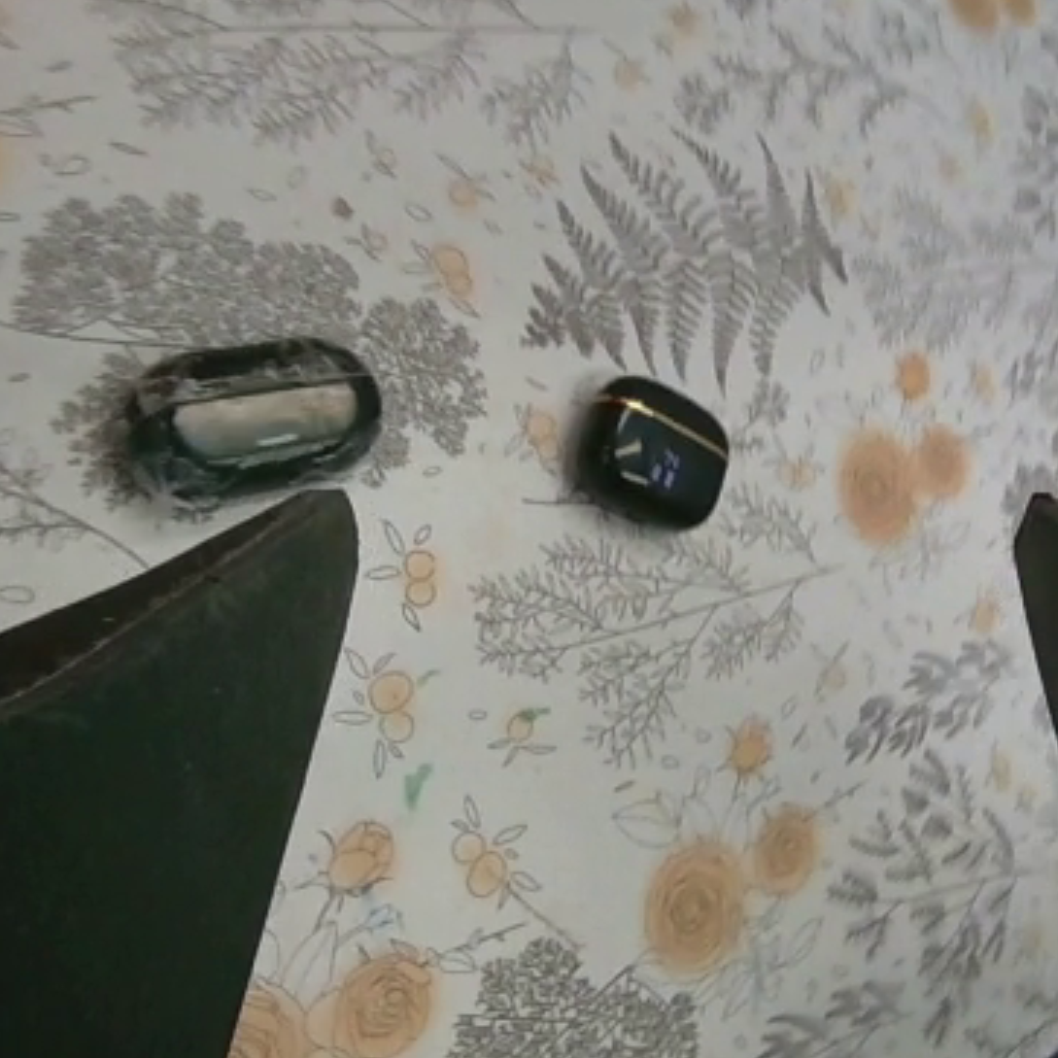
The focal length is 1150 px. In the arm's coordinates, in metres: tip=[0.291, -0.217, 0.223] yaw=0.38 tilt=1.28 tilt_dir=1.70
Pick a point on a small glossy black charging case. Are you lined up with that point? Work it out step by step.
Small glossy black charging case: pixel (651, 450)
Where the gripper would land if it went straight down: (208, 634)
Error right in the image: about 0.121 m
Error up in the image: about 0.064 m
Image right, in the arm's axes = (cos(yaw), sin(yaw)) = (cos(0.38), sin(0.38)) = (0.929, 0.371)
Image up, in the arm's axes = (-sin(yaw), cos(yaw)) = (-0.371, 0.929)
Move = error right * image right + error up * image up = 0.121 * (0.929, 0.371) + 0.064 * (-0.371, 0.929) = (0.089, 0.104) m
Goal = tip + move = (0.291, -0.217) + (0.089, 0.104) = (0.380, -0.113) m
Length of the move = sqrt(0.089^2 + 0.104^2) = 0.137 m
Lined up (within 0.02 m)? 0.137 >= 0.02, so no
